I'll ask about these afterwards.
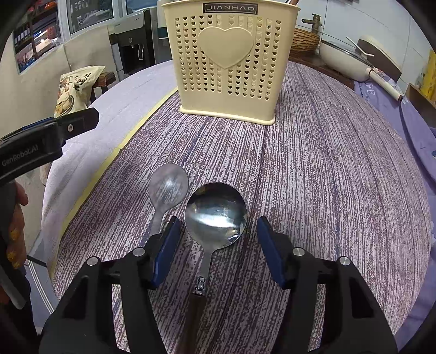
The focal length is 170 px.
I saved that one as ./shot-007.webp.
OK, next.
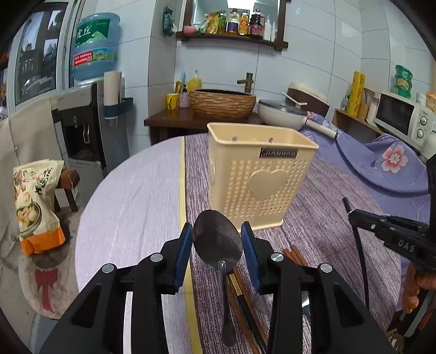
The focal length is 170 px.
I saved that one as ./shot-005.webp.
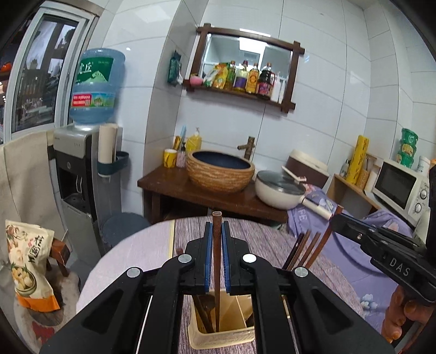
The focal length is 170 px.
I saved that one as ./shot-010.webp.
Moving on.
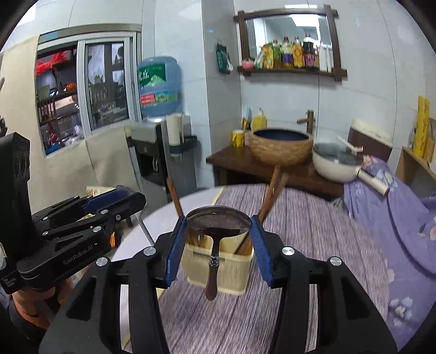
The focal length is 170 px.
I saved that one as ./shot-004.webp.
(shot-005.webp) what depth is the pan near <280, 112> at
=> roughly 71.4cm
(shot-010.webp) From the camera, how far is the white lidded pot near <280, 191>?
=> roughly 74.2cm
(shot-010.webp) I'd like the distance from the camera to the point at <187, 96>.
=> roughly 105.5cm
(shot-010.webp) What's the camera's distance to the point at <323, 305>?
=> roughly 4.4cm
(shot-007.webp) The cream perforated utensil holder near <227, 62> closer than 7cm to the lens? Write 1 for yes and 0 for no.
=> 0
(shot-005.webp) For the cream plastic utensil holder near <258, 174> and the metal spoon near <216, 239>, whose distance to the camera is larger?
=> the cream plastic utensil holder
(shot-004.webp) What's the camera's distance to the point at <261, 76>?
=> roughly 103.3cm
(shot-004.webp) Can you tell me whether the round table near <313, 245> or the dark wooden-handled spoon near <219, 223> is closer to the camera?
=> the dark wooden-handled spoon
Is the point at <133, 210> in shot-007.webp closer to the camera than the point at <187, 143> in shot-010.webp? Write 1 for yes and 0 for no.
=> 1
